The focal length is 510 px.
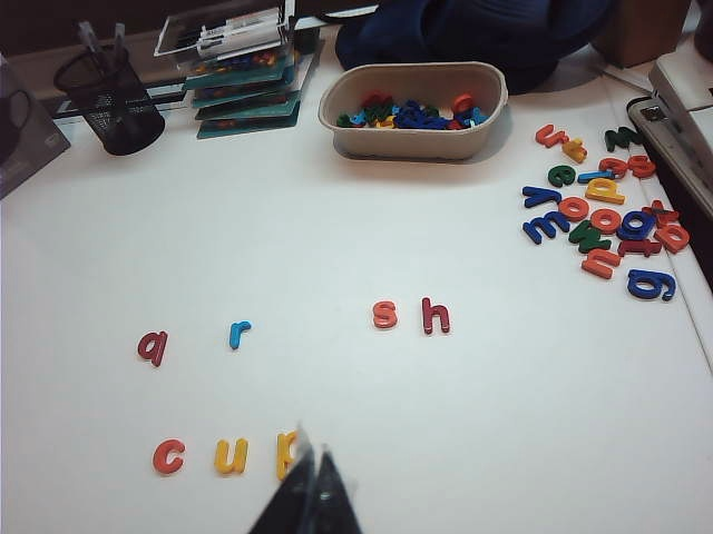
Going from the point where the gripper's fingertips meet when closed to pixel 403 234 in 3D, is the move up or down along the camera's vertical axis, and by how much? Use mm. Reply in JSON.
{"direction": "up", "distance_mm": 66}

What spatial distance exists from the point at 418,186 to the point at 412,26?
197 mm

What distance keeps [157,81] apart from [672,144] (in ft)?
2.19

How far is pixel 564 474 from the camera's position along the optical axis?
323 millimetres

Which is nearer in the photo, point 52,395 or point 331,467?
point 331,467

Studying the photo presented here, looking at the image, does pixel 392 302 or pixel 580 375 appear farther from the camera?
pixel 392 302

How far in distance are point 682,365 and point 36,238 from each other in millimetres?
638

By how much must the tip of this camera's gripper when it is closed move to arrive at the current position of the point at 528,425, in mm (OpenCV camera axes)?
(122, 72, 250)

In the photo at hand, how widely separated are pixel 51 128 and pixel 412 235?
50.3 cm

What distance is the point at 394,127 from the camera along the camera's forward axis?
560 mm

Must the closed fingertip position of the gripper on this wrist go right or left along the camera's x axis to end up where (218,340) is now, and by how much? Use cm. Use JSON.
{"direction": "left", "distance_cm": 11.6}

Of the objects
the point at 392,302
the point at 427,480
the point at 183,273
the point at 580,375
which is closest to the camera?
the point at 427,480

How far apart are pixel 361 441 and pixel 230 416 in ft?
0.35

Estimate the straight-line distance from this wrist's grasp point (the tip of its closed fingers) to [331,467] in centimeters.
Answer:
27.8

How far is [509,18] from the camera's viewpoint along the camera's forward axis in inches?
19.91

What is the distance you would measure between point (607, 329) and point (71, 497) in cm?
41.7

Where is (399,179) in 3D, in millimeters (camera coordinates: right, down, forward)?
(37, -88, 518)

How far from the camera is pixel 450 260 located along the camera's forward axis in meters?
0.44

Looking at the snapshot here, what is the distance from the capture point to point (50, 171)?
654mm

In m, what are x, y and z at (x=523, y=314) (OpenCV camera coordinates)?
(0.126, 0.038, 0.398)

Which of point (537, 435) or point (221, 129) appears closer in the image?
point (537, 435)

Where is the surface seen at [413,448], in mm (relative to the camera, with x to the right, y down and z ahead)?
(35, 127, 351)

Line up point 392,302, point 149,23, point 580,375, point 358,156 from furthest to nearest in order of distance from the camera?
point 149,23 > point 358,156 > point 392,302 > point 580,375

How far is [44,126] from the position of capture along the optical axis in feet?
2.11

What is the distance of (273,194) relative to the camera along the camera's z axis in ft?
1.78

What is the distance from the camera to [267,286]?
46.6 centimetres

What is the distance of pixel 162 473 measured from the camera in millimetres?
376
